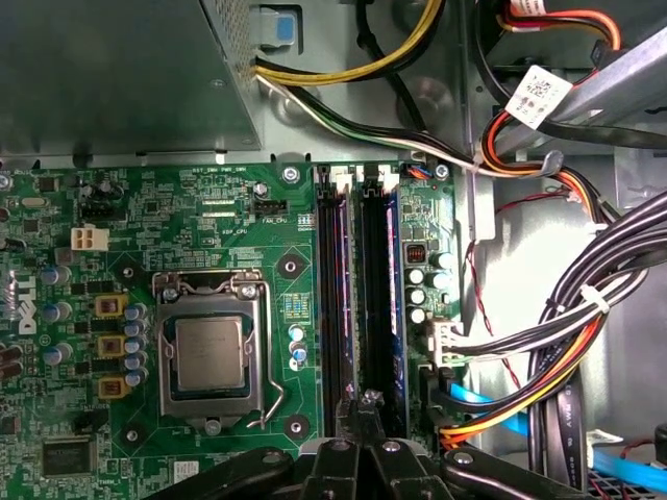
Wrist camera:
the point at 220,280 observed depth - 19 cm
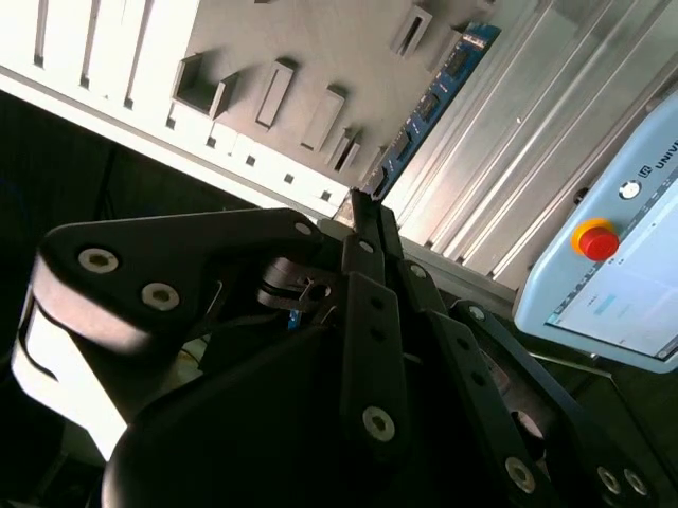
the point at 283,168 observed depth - 40 cm
